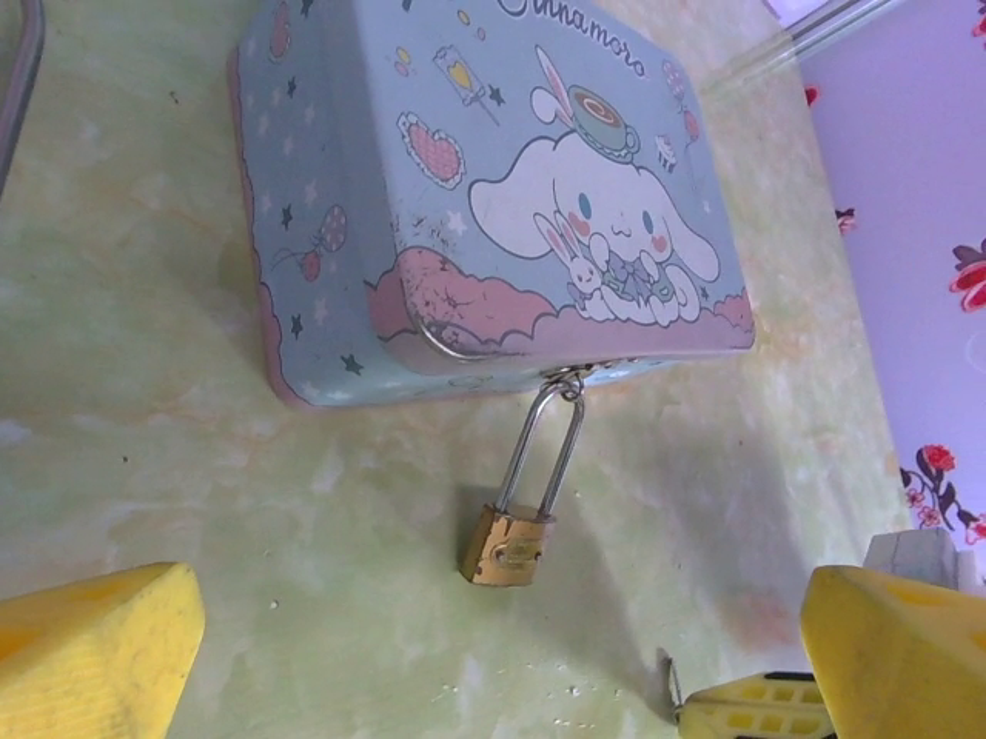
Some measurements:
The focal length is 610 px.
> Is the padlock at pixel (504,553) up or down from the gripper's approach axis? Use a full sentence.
For pointing at the padlock at pixel (504,553), the required vertical shift in the gripper's frame is down.
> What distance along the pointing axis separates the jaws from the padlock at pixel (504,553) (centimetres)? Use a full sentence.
The forward distance from the fingertips along the approach axis to the padlock is 7.7 cm.
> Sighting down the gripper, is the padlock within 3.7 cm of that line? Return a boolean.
False
